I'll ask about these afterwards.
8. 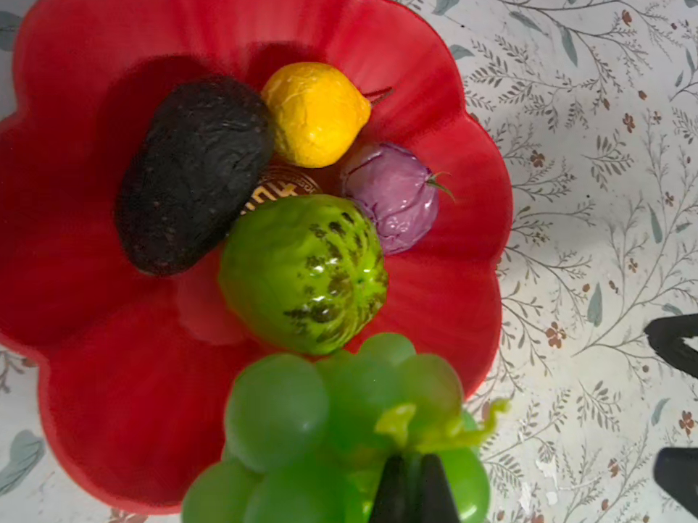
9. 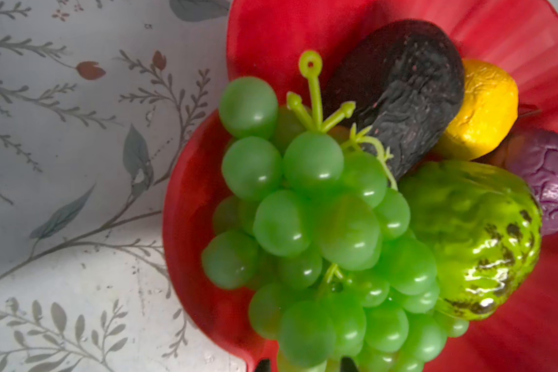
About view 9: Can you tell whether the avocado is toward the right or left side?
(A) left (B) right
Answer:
B
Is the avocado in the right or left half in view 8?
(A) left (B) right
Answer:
A
